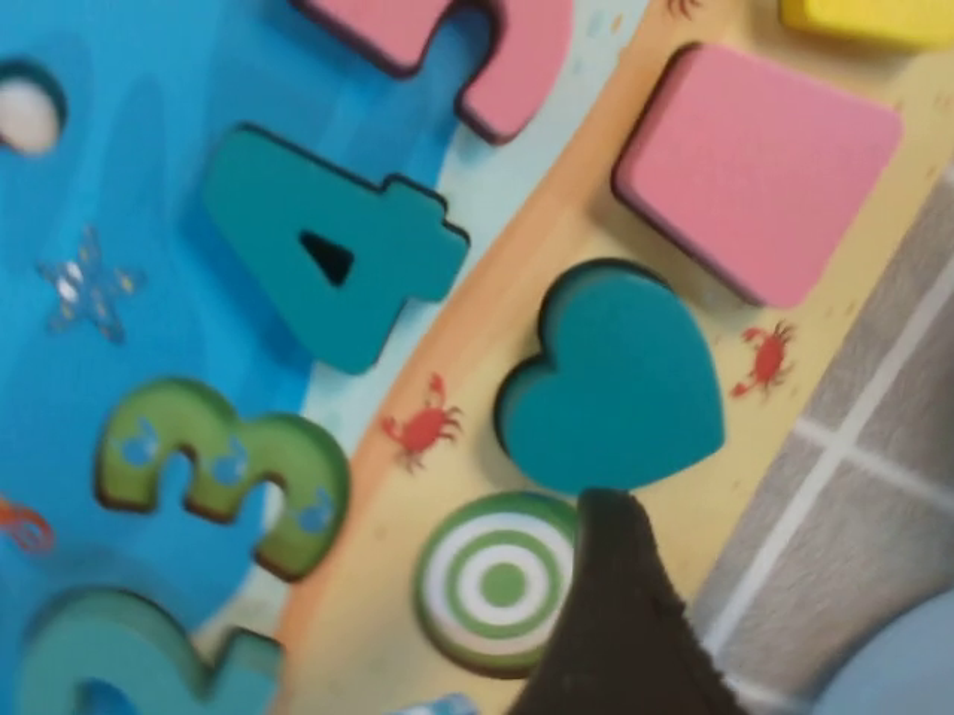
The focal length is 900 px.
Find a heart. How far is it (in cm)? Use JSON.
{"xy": [614, 408], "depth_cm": 13.9}
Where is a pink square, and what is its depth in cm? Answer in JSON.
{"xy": [753, 160], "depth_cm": 12.9}
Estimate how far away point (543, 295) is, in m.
0.139
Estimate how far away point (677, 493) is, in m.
0.150
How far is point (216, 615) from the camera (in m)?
0.150
